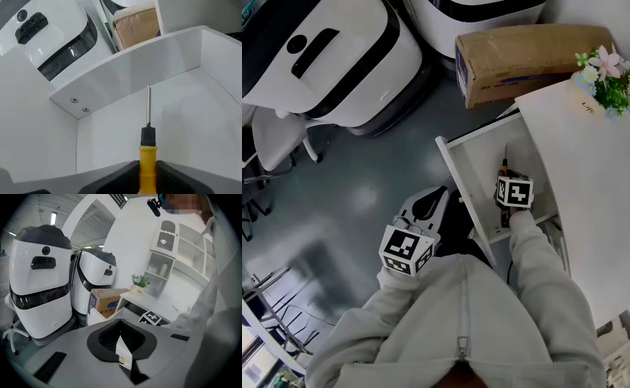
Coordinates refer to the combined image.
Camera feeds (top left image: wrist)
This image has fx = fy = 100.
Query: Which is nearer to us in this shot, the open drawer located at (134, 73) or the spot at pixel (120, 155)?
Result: The nearer one is the spot at pixel (120, 155).
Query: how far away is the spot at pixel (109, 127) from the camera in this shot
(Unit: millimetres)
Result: That's 179 mm.
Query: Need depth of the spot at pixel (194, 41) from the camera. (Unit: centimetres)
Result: I'd estimate 13.6 cm.
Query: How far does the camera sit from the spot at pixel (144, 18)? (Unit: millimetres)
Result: Depth: 221 mm.
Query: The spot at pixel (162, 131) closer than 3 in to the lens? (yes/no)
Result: No.
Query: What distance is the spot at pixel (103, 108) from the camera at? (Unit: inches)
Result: Approximately 8.5 in.
